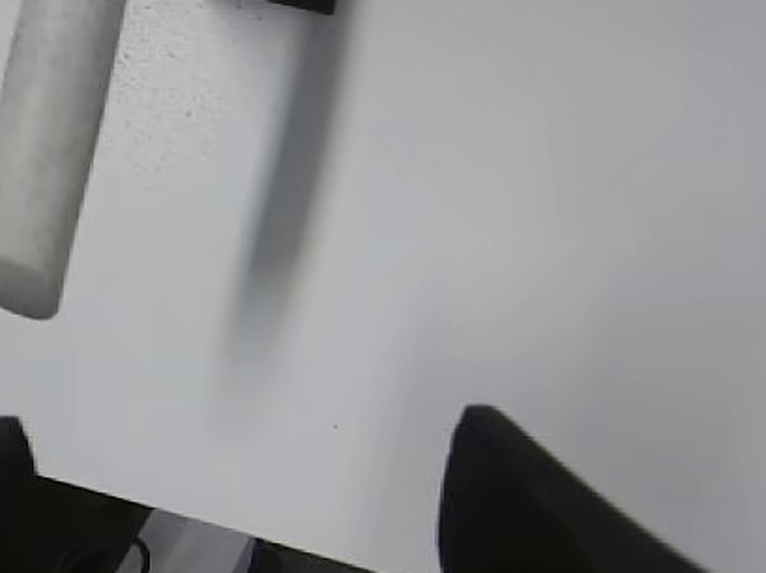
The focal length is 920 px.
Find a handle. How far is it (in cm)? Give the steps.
Location: (70, 19)
Edge pixels: (4, 79), (104, 101)
Span in pixels = sqrt((104 - 4)^2 + (101 - 79)^2) = 102 px
Physical span ≈ 1.9 cm
Distance = focal length * physical span / span in pixels = 920 * 1.9 / 102 = 17.1 cm
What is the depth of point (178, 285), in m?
0.328
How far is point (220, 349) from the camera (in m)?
0.329
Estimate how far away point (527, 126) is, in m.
0.305
